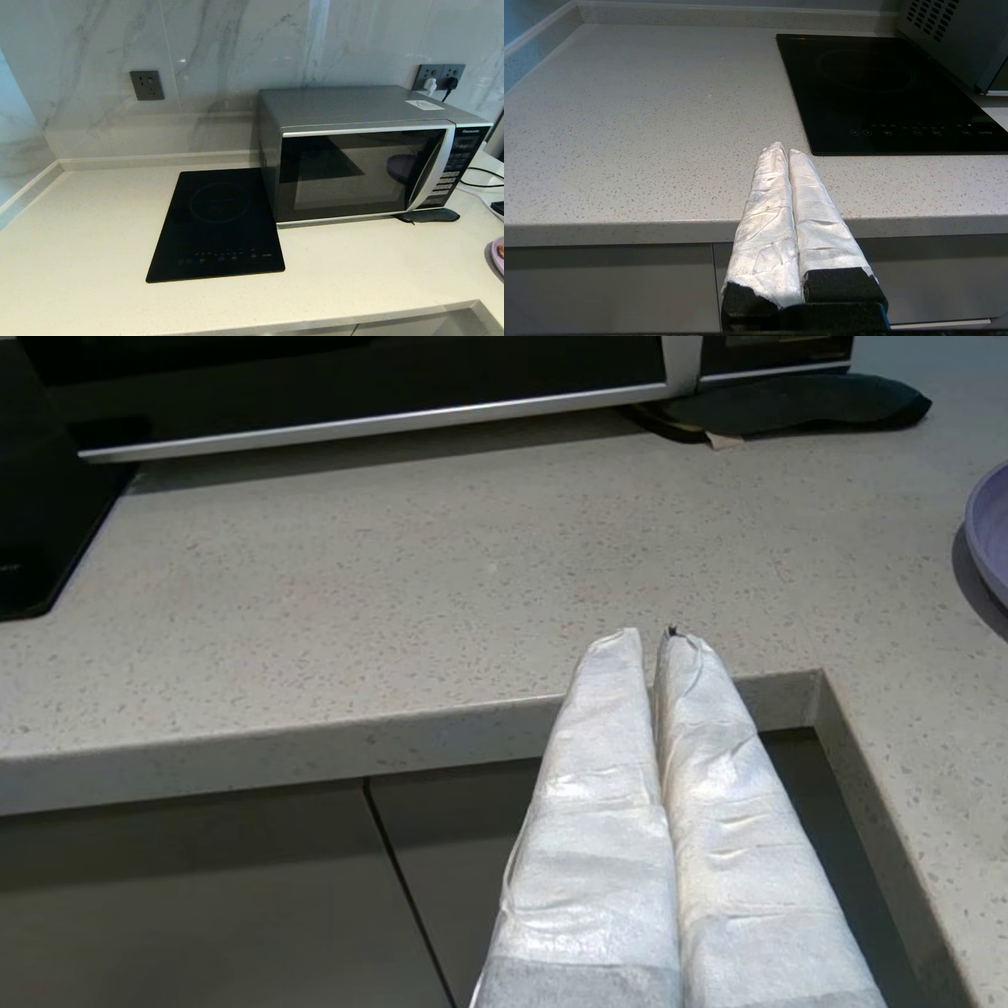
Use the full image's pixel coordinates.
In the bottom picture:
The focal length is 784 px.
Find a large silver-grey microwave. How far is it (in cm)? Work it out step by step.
Pixel: (337, 347)
Opposite edges: (29, 361), (848, 361)
Span in pixels = 848 - 29 = 819 px
True span: about 48.4 cm
Depth = focal length * true span / span in pixels = 784 * 48.4 / 819 = 46.3 cm
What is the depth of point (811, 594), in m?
0.38
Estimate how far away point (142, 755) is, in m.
0.35
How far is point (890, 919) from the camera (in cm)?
30.2
